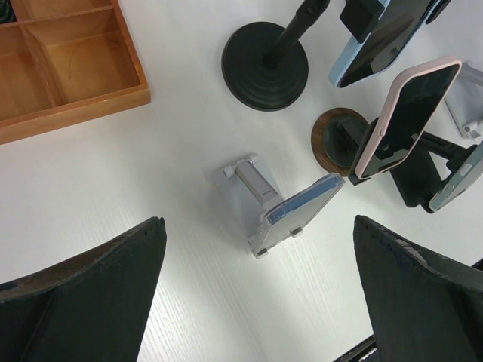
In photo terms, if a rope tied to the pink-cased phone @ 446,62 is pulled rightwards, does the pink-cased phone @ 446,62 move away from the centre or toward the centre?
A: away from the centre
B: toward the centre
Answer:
A
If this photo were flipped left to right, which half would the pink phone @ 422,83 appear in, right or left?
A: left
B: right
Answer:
A
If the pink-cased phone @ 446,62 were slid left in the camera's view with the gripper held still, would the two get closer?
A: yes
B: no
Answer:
A
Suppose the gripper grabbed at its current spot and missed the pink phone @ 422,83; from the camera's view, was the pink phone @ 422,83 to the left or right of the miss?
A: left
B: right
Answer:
B
